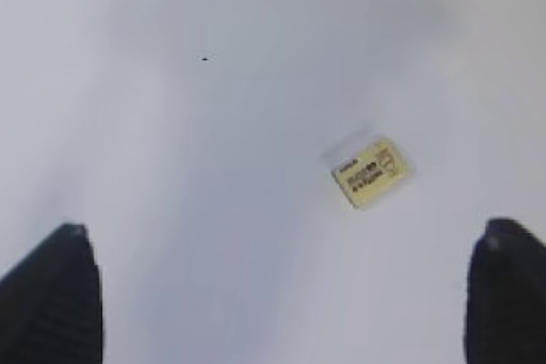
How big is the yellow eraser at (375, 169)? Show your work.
True size ≈ 3.5 cm
Edges: (343, 192), (400, 153)
Size in pixels = √((400 - 343)² + (192 - 153)²) = 69 px
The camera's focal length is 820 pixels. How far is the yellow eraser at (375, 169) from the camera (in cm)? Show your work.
Depth = focal length · true size / size in pixels = 820 · 3.5 / 69 = 41.6 cm
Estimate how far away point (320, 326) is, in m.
0.402
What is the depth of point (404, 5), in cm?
44.0
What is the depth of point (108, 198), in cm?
40.9
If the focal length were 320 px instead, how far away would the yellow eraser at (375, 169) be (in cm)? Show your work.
Depth = focal length · true size / size in pixels = 320 · 3.5 / 69 = 16.2 cm
